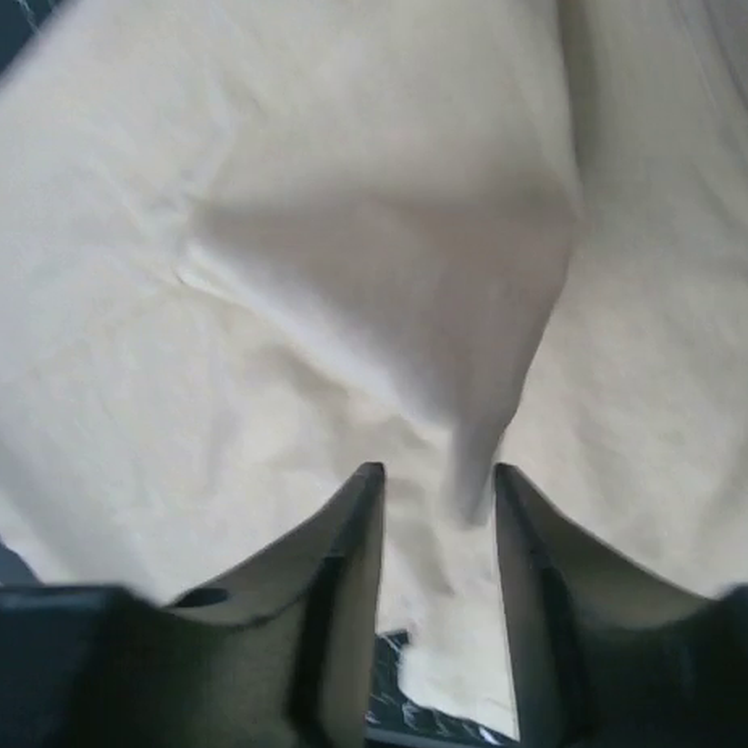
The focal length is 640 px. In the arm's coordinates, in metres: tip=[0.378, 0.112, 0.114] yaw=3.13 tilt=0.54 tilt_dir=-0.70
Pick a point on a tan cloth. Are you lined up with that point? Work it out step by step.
Tan cloth: pixel (201, 249)
Spot straight below the gripper: (557, 318)
Gap right in the image ≈ -0.155 m
Gap up in the image ≈ 0.008 m
Image right, in the arm's axes = (cos(yaw), sin(yaw)) = (cos(3.13), sin(3.13)) = (-1.000, 0.012)
Image up, in the arm's axes = (-sin(yaw), cos(yaw)) = (-0.012, -1.000)
Move = gap right · image right + gap up · image up = -0.155 · (-1.000, 0.012) + 0.008 · (-0.012, -1.000) = (0.155, -0.010) m
Target = tip + move = (0.378, 0.112) + (0.155, -0.010) = (0.533, 0.102) m
Length of the move = √(0.155² + (-0.010)²) = 0.155 m
Lined up (within 0.02 m)? 0.155 ≥ 0.02, so no
